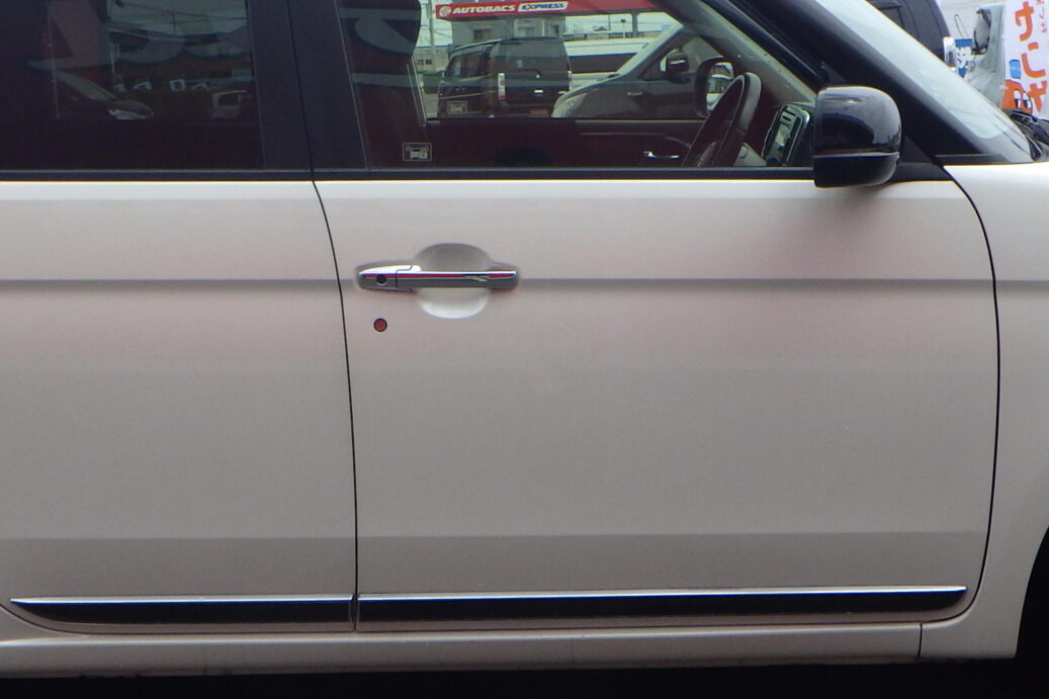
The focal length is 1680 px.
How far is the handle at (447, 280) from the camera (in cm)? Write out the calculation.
Edge pixels: (355, 278), (519, 278)
Real span ~ 26.3 cm
Apparent span = 519 - 355 = 164 px
Distance = focal length * real span / apparent span = 1680 * 26.3 / 164 = 269.4 cm
